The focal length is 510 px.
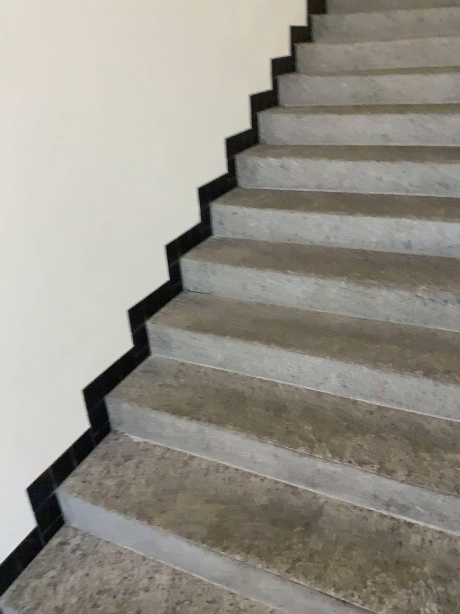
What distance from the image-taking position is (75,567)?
157 centimetres

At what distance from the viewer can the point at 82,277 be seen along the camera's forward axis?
5.38 ft

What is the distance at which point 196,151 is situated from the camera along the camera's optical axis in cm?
220

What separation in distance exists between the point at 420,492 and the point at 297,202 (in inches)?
52.3

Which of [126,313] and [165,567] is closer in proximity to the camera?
[165,567]

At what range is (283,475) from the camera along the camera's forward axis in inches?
63.1

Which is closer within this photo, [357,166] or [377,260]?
[377,260]

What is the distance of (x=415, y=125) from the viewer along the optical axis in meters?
2.45

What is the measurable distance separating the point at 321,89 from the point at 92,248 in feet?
5.83

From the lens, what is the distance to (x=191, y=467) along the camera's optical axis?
1693 millimetres

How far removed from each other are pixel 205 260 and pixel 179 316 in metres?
0.29

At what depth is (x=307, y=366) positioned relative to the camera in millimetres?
1748

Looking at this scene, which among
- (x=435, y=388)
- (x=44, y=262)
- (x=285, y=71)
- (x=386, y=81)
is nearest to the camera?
(x=44, y=262)

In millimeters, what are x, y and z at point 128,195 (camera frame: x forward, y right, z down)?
(1801, -357, -393)

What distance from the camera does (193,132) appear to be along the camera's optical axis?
215 cm

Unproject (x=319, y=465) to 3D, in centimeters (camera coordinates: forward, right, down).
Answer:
(153, 27, 47)

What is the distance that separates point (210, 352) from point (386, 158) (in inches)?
48.7

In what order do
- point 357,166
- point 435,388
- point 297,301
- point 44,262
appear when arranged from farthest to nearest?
point 357,166 > point 297,301 > point 435,388 > point 44,262

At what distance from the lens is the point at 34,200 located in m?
1.41

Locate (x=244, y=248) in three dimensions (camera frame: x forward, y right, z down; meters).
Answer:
(2.22, 0.06, -0.25)

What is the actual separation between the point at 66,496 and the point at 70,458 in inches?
4.7

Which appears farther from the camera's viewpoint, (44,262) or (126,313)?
(126,313)

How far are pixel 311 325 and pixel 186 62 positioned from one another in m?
1.15
